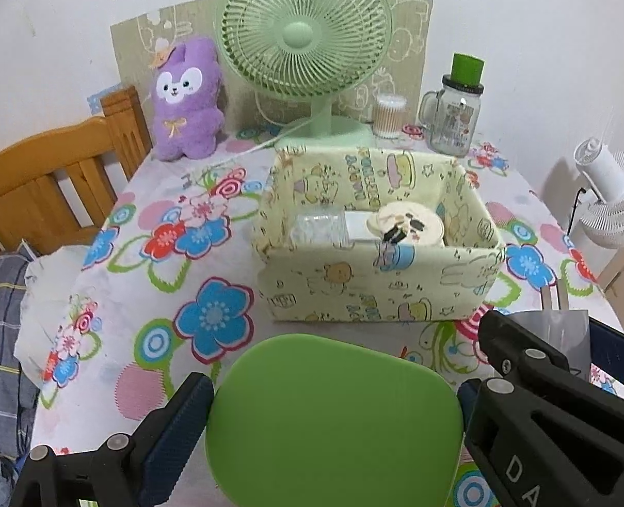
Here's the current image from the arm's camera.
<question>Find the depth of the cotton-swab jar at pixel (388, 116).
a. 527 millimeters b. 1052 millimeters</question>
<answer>a</answer>
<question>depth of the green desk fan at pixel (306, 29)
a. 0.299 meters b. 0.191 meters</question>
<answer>a</answer>
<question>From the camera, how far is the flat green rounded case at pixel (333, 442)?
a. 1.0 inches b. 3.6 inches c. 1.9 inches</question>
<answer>b</answer>
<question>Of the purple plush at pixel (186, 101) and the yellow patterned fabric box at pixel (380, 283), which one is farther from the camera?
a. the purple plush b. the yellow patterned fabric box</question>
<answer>a</answer>
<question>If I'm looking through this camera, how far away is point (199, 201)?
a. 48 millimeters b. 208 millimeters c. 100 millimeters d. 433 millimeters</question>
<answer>d</answer>
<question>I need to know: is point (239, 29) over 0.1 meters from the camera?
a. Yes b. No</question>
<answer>a</answer>
